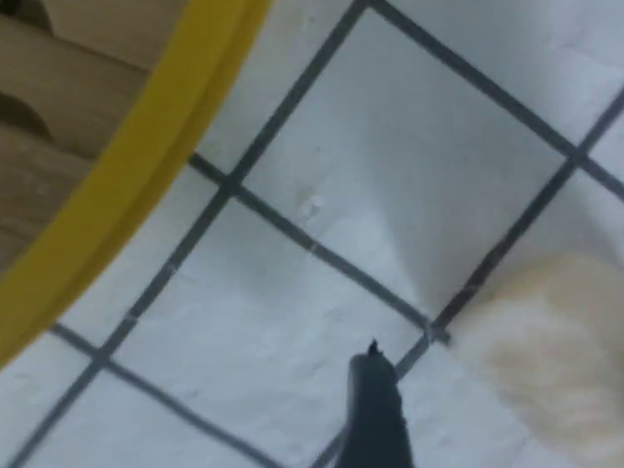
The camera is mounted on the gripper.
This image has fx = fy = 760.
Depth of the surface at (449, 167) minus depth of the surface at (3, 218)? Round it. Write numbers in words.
Four centimetres

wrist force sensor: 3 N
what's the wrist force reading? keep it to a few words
3 N

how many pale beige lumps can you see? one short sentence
There is one pale beige lump.

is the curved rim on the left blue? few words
No, it's yellow.

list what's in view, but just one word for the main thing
Tiles

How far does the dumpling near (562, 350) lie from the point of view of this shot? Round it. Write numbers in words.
Fifteen centimetres

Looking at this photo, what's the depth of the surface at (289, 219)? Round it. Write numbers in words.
Fourteen centimetres

